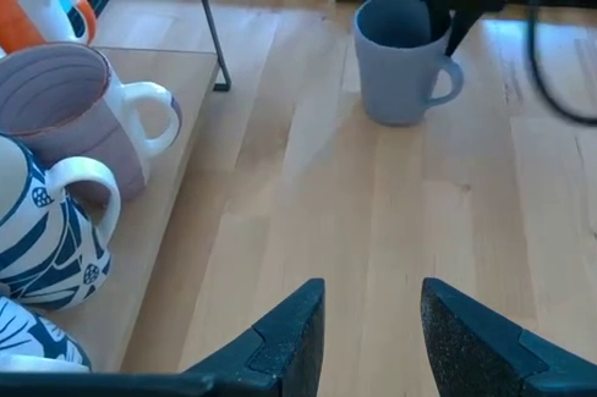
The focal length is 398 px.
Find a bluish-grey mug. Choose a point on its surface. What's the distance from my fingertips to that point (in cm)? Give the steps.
Where the fingertips would meet: pixel (372, 293), depth ≈ 11.0 cm
Bluish-grey mug: pixel (399, 61), depth ≈ 35.3 cm
Ahead = object depth - fingertip depth = 35.3 - 11.0 = 24.3 cm
Right of the fingertips ≈ 4.7 cm
Down from the fingertips ≈ -16.4 cm
Distance = sqrt(ahead^2 + right^2 + down^2) = sqrt(24.3^2 + 4.7^2 + (-16.4)^2) = 29.7 cm
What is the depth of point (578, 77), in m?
0.462
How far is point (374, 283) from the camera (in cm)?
34.1
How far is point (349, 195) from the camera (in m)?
0.385
